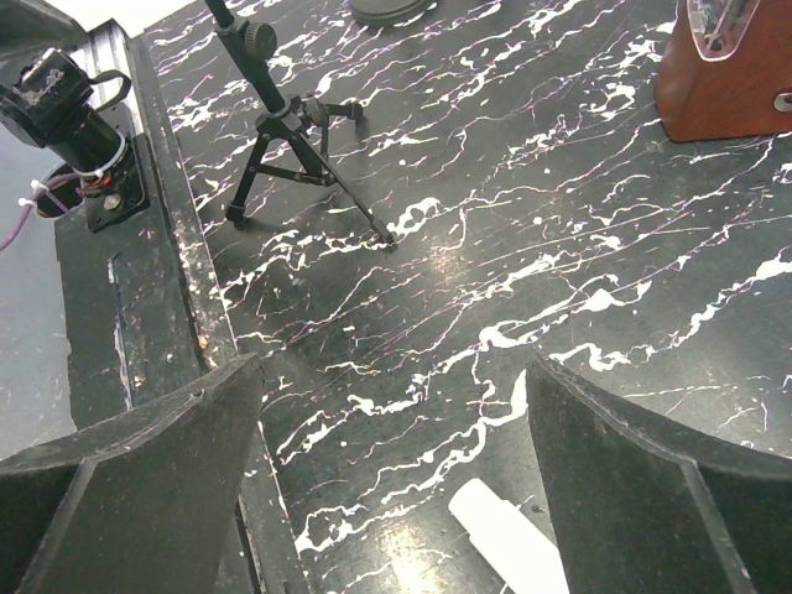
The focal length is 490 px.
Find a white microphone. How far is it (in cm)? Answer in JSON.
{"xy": [507, 538], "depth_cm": 25.7}
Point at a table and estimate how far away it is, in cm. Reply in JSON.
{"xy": [557, 248], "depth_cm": 35.6}
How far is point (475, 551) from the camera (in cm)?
28.2
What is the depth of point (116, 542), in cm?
7.3
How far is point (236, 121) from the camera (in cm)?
52.9
